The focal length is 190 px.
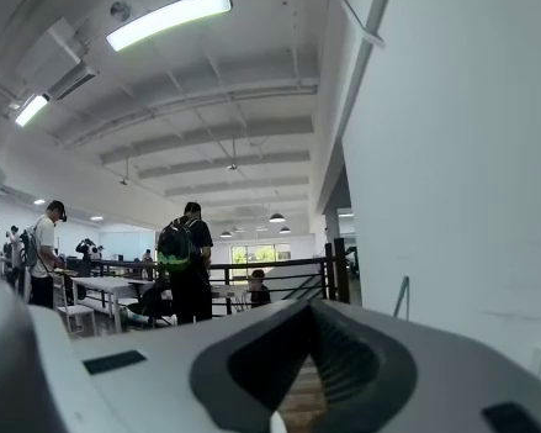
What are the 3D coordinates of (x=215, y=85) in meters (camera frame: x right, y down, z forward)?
(-0.785, -1.650, 2.122)

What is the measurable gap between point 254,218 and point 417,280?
4.369m

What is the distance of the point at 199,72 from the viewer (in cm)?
204.7

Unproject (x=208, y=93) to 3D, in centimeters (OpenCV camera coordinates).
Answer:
(-86.7, -157.1, 217.3)

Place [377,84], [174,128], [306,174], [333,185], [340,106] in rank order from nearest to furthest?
[377,84]
[340,106]
[333,185]
[174,128]
[306,174]

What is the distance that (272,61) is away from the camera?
1.912 metres

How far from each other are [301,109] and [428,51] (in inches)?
109.27

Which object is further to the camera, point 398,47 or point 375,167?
point 375,167

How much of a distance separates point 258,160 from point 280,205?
1.225m

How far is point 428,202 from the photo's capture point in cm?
47.1

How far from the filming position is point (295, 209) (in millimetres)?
4641

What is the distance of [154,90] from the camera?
2.194 metres

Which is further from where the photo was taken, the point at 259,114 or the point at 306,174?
the point at 306,174

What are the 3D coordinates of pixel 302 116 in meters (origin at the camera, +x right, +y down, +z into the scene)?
(0.508, -1.755, 2.981)

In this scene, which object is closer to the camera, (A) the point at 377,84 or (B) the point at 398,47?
(B) the point at 398,47

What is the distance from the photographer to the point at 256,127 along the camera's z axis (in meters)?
3.232

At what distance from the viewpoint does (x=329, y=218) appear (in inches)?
150.70

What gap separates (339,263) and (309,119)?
252.2cm

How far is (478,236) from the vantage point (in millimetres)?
271

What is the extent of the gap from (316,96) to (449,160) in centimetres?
262.6

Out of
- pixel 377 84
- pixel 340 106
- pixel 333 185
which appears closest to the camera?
pixel 377 84

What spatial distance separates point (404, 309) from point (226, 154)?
14.059 feet

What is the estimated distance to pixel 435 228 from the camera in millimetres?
439
